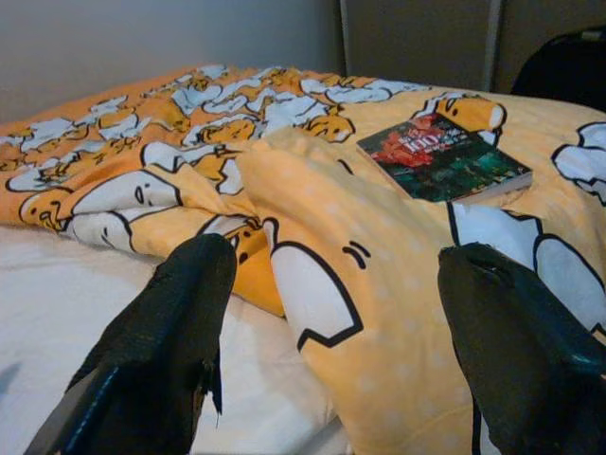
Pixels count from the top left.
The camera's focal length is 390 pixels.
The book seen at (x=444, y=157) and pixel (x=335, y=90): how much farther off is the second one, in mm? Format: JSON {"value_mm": 330}
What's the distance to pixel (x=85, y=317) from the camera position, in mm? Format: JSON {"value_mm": 394}
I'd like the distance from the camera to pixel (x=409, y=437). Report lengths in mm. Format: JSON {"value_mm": 248}
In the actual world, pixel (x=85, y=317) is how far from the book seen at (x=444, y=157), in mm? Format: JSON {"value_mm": 455}
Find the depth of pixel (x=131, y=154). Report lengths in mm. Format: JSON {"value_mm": 559}
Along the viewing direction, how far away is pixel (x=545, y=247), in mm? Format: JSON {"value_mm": 348}
